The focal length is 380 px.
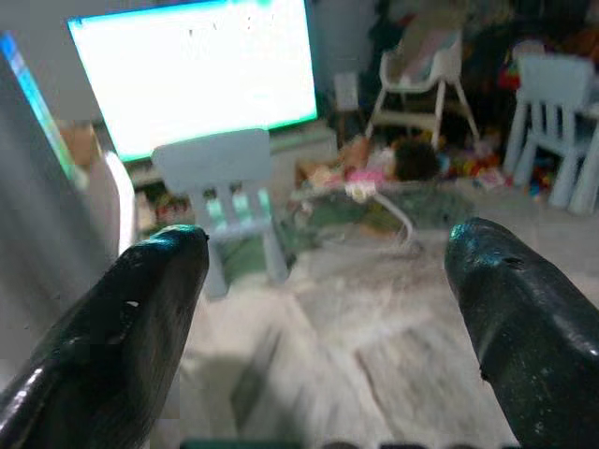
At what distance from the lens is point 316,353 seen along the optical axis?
113.4 centimetres

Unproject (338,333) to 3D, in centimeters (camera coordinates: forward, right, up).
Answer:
(118.9, 11.5, -34.2)

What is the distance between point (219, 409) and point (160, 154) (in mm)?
732

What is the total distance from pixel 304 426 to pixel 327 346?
254 millimetres

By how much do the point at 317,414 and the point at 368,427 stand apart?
0.128 m

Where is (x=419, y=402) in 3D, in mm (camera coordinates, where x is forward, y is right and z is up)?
(957, 297, -450)

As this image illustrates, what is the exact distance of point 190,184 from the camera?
1200 mm

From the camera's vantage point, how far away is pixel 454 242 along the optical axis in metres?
0.101

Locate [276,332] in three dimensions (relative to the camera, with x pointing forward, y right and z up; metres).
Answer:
(1.230, -0.080, -0.350)

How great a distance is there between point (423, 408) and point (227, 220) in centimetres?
81.0

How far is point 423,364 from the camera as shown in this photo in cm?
105.2

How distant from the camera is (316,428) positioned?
3.064ft

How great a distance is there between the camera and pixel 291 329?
1.233 m

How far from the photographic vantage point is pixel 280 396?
3.368ft

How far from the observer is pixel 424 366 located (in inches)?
41.16

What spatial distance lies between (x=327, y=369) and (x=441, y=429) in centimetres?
32.6

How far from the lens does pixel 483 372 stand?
8.5 cm

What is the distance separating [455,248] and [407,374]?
41.08 inches
